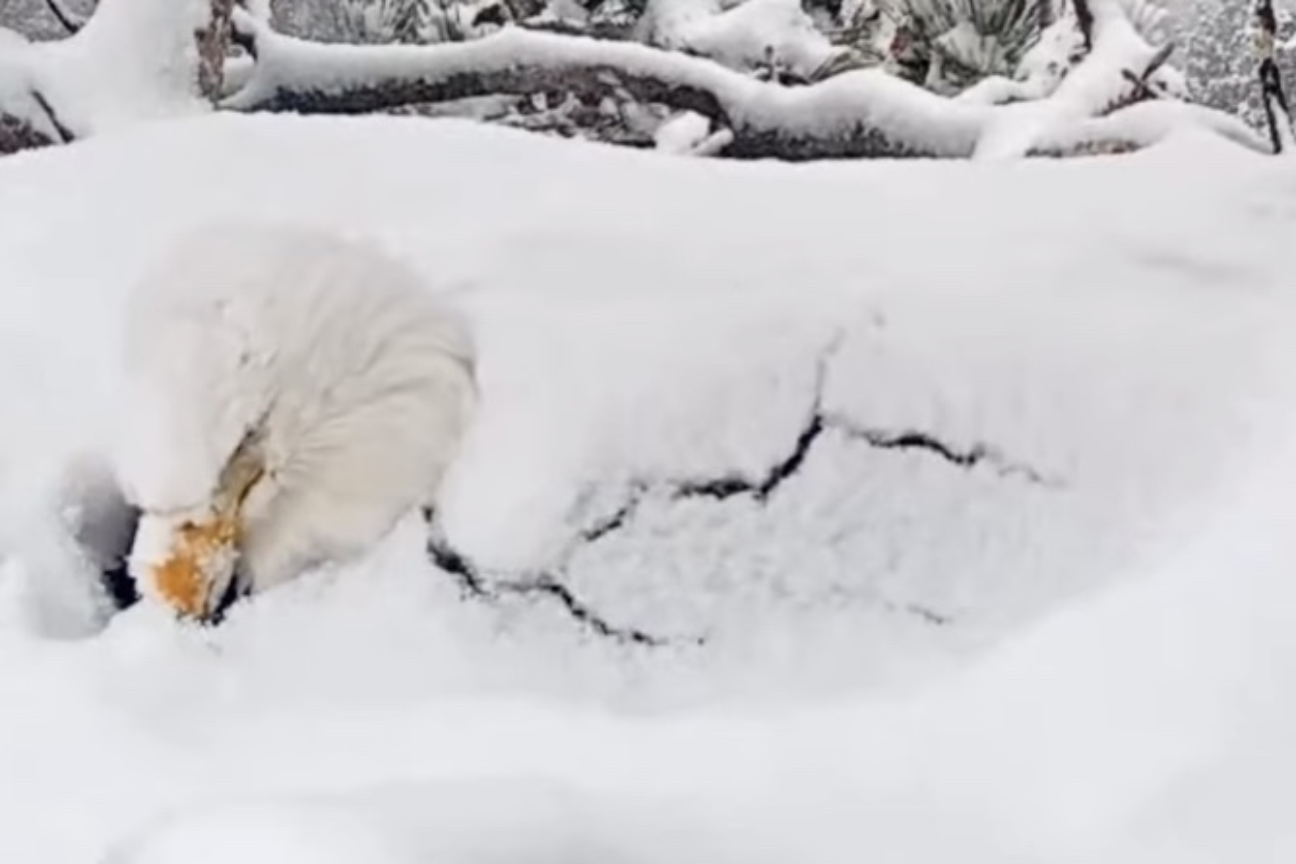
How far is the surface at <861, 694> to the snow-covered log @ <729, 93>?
1.03 metres
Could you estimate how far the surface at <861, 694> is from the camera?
1.35 metres
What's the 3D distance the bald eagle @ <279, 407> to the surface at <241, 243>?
0.09 metres
